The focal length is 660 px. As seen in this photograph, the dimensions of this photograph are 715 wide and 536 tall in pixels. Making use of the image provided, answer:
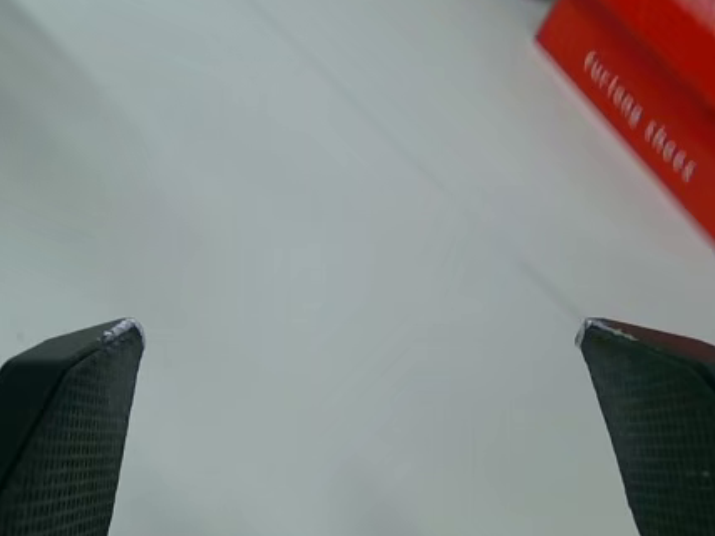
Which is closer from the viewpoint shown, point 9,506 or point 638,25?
point 9,506

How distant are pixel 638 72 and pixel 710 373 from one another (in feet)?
1.383

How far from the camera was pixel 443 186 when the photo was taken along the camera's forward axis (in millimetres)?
361

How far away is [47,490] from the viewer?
64 mm

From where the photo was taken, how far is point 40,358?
0.072 m

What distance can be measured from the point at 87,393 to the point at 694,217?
43.8cm

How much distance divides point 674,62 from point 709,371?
0.405 meters

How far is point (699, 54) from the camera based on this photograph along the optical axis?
1.338 ft

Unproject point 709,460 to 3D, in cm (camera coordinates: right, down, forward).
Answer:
(3.8, 2.1, 7.3)

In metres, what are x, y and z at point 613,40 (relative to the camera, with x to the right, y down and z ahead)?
(0.173, -0.154, 0.453)

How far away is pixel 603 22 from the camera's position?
1.500ft

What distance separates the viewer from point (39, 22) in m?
0.321

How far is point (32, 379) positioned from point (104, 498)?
23 millimetres

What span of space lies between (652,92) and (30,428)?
0.458 meters

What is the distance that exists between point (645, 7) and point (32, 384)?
45.7 cm

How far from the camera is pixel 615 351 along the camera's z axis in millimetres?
94

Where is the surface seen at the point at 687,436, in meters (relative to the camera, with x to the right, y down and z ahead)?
(0.038, 0.019, 0.077)

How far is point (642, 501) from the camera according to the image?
8.6 cm

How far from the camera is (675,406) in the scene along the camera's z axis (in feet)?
0.258
